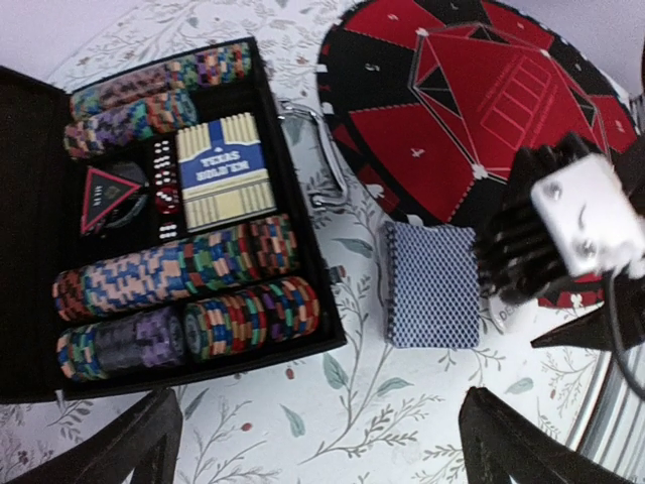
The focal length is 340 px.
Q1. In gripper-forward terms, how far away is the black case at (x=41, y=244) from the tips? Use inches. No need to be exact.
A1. About 5in

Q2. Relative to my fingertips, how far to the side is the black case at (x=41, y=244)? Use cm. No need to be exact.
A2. 22cm left

